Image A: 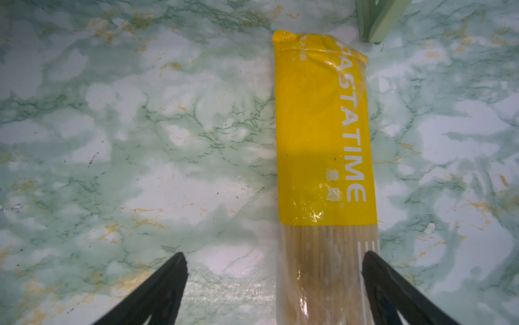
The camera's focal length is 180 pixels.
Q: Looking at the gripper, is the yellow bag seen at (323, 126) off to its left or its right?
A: Right
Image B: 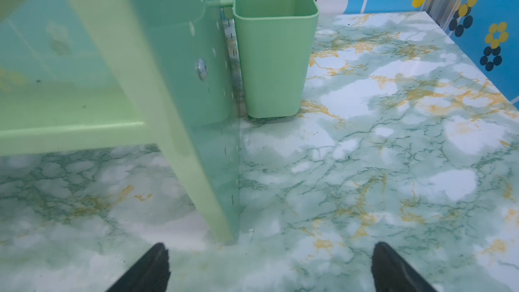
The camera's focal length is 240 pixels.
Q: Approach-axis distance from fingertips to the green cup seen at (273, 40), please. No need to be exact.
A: Approximately 12 cm
